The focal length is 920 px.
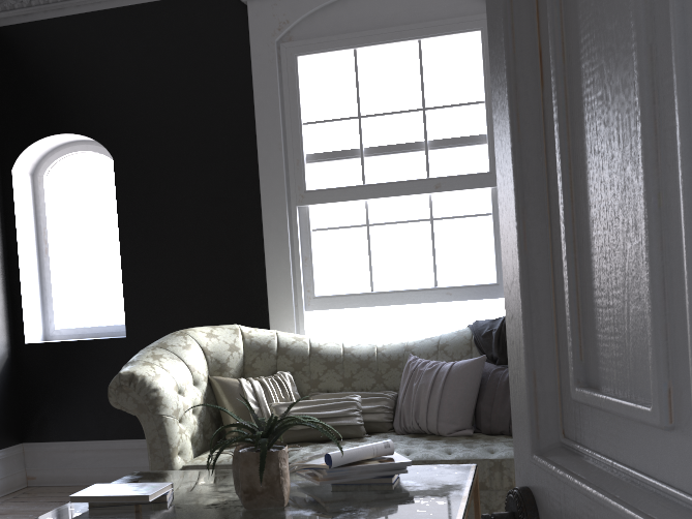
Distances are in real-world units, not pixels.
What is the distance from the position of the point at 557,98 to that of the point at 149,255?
5965 mm

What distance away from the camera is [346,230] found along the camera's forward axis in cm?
629

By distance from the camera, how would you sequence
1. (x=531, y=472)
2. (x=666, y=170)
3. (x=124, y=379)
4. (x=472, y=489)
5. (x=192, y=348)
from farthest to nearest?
(x=192, y=348) > (x=124, y=379) > (x=472, y=489) > (x=531, y=472) > (x=666, y=170)

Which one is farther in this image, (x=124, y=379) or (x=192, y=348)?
(x=192, y=348)

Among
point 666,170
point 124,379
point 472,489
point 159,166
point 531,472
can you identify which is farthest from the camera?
point 159,166

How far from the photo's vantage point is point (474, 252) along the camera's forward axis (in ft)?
20.1

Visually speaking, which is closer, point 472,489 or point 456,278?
point 472,489

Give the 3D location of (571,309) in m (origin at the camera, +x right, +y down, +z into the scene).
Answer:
(0.20, 0.04, 0.82)

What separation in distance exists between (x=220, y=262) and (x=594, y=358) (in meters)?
5.78

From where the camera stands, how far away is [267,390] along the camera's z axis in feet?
17.6

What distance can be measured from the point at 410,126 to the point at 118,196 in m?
2.16

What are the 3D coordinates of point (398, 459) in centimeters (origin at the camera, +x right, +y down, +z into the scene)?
(19, 73, 332)

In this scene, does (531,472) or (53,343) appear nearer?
(531,472)

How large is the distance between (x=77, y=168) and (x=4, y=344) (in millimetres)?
1481

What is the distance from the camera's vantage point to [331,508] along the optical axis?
2.93 meters

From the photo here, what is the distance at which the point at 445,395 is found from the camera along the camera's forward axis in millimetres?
5071

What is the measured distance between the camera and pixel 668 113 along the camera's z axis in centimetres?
63

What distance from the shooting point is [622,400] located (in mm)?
713

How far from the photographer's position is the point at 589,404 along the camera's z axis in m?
0.79

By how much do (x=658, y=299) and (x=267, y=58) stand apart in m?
5.88

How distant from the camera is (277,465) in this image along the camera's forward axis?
2.97 metres

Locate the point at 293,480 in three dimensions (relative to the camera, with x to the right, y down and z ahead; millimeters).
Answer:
(-199, 841, 3438)

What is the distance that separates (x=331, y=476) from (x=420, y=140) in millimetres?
3370
